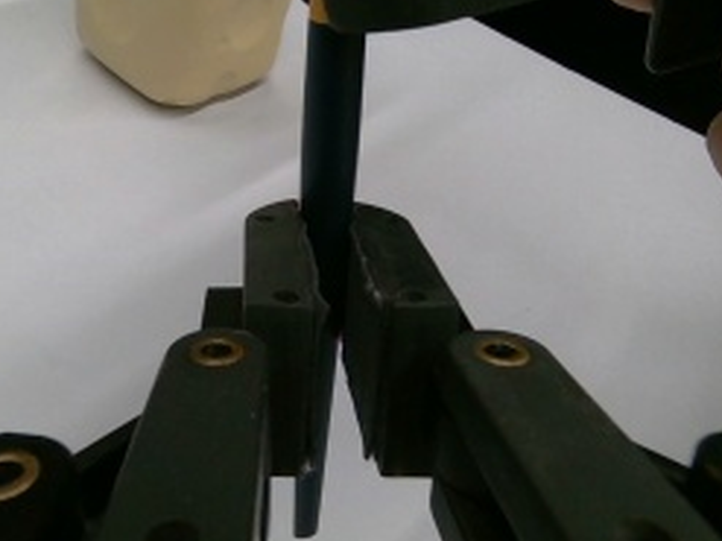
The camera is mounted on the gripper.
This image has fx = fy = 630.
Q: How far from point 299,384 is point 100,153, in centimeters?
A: 20.9
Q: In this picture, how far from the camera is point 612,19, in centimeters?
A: 48.4
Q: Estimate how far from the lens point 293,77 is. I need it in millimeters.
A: 340
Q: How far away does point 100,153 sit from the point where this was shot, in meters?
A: 0.256
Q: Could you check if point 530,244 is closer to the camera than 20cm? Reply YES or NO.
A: NO.
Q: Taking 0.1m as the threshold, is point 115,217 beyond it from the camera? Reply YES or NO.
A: YES.
